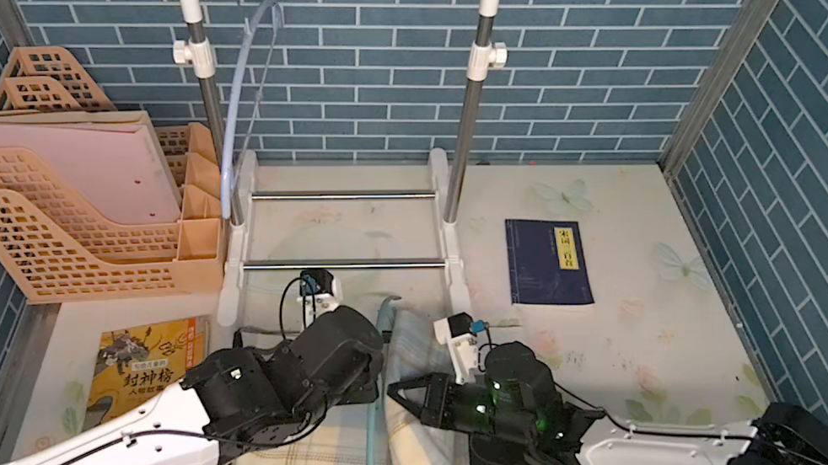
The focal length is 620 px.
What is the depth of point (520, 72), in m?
1.109
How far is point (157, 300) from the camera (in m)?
1.014
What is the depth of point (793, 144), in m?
0.932
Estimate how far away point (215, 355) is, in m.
0.543
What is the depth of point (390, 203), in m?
1.187
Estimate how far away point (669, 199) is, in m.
1.200
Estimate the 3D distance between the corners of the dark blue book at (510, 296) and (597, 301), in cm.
14.1
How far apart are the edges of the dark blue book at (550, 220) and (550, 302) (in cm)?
16.5
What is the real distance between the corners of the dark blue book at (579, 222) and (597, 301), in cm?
15.8
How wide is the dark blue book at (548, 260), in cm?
13.9
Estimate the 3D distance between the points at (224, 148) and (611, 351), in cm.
67.9
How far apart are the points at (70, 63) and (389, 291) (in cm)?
66.5
